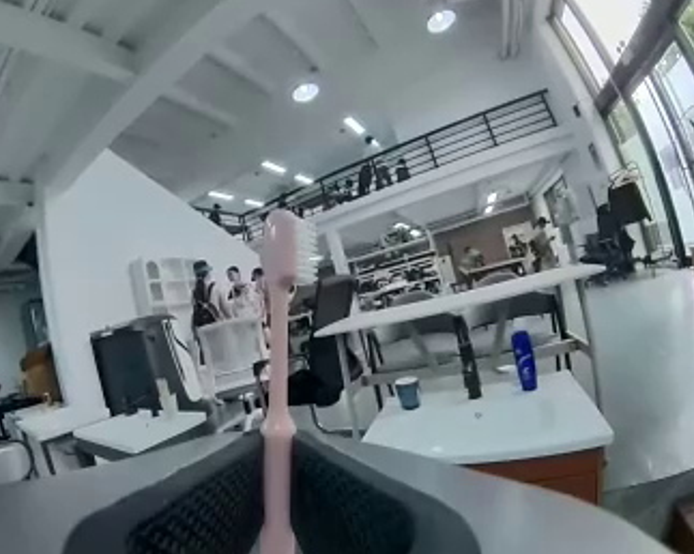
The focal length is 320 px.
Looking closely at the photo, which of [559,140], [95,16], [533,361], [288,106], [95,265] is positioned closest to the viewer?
[533,361]

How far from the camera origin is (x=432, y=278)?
6.424m

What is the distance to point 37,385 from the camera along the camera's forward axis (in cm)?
227.5

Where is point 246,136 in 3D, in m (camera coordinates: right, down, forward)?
(-2.337, -3.403, 7.107)

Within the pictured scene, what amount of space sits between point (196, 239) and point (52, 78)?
11.220 feet

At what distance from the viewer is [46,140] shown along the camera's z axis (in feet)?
5.612

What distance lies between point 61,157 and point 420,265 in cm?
601.2

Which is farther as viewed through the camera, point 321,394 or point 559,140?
point 559,140

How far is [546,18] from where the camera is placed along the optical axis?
425.0 centimetres

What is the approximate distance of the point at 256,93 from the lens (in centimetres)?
647.8

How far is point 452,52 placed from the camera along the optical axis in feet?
18.842

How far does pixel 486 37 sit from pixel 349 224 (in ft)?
15.569

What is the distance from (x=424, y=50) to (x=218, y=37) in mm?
6038

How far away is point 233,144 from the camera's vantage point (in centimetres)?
721.3

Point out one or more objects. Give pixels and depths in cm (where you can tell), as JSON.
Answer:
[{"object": "pink toothbrush", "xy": [278, 376]}, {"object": "sink counter", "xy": [488, 421], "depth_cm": 79.7}]

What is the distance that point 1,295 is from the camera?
300.5 cm

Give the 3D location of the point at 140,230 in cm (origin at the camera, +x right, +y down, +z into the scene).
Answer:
(-263.3, -60.6, 360.4)

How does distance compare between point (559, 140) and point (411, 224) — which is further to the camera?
point (411, 224)
